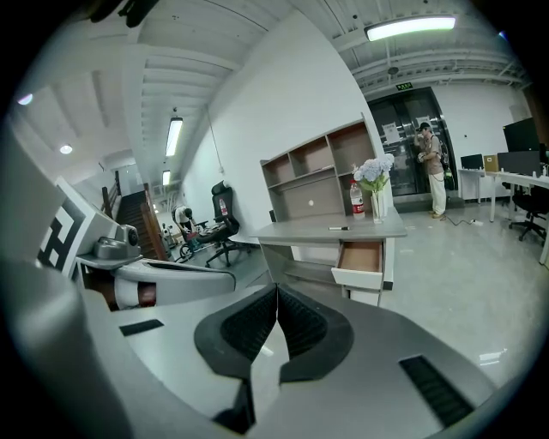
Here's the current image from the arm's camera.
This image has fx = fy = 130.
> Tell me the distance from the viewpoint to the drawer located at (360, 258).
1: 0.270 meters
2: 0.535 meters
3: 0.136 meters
2
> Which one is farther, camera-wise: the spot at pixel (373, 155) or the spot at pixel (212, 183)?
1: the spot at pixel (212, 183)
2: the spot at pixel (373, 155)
1
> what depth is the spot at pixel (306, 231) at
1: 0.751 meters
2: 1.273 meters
1
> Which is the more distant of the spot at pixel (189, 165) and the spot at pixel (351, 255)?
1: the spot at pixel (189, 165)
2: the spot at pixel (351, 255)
1
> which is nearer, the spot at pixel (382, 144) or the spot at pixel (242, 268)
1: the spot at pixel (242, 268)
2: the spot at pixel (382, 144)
2
